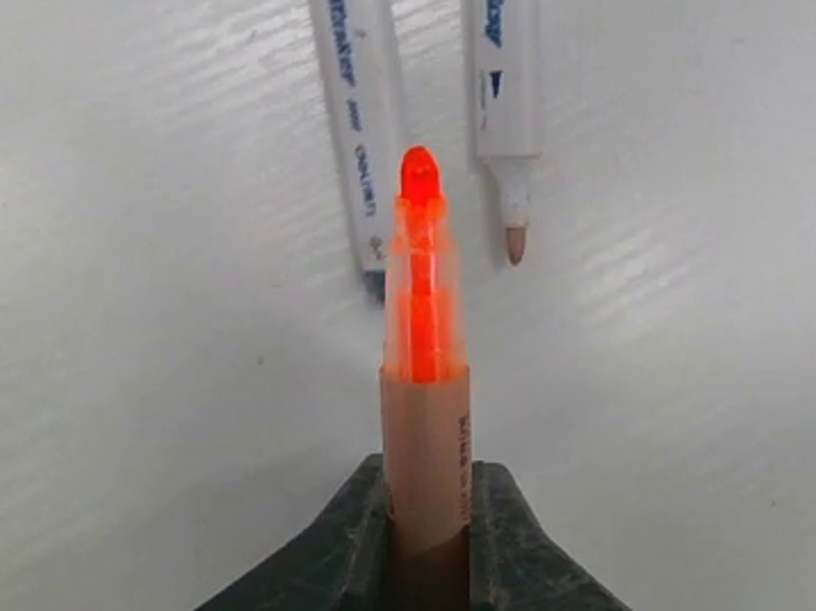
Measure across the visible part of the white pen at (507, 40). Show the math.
Actual span ≈ 1.3 cm
Endpoints: (471, 41), (537, 40)
Span in the image = √((537 − 471)² + (41 − 40)²) = 66 px
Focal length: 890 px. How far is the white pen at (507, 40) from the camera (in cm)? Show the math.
Depth = focal length × actual span / span in the image = 890 × 1.3 / 66 = 17.5 cm
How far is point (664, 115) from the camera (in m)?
0.185
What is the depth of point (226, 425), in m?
0.165
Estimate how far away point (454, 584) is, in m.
0.111
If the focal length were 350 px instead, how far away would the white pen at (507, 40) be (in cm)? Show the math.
Depth = focal length × actual span / span in the image = 350 × 1.3 / 66 = 6.9 cm
